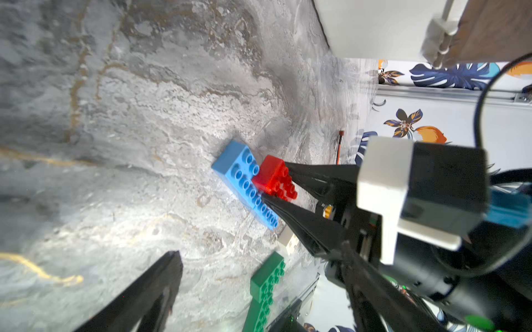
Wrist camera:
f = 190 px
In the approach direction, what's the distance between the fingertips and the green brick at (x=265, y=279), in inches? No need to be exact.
4 in
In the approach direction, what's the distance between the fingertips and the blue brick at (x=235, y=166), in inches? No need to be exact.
3 in
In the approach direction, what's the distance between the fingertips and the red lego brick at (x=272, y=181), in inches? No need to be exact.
4 in
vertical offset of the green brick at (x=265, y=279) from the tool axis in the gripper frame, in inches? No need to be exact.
Down: 7 in
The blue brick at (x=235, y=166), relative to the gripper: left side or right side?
Left
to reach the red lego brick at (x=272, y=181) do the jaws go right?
Yes
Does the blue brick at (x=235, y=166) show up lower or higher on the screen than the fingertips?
Higher
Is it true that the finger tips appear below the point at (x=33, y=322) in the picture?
No
